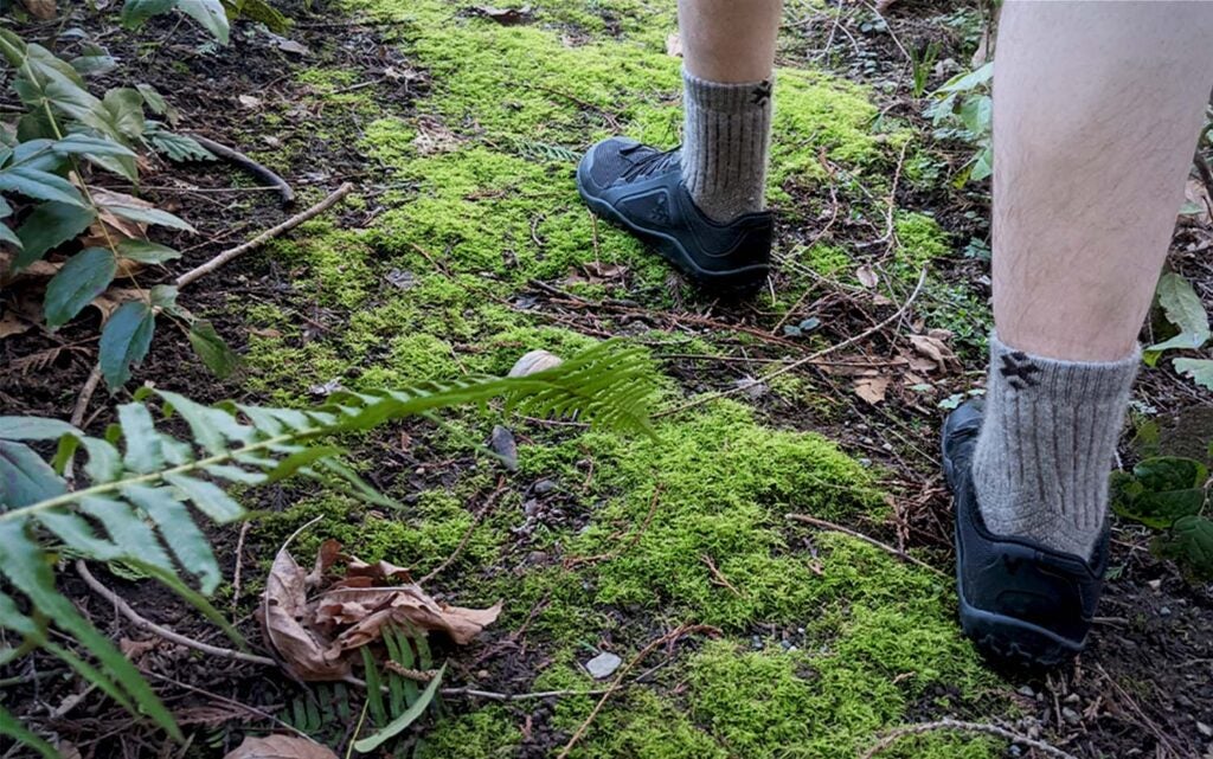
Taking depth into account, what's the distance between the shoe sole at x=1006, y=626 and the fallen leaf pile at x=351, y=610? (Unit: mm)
422 millimetres
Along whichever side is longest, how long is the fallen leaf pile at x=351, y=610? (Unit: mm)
150 millimetres
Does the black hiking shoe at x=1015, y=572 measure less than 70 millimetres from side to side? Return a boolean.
false
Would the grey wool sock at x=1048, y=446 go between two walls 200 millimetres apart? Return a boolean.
true
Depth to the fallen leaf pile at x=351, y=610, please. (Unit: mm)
906 millimetres
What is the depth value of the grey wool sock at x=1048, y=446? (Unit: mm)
930 millimetres
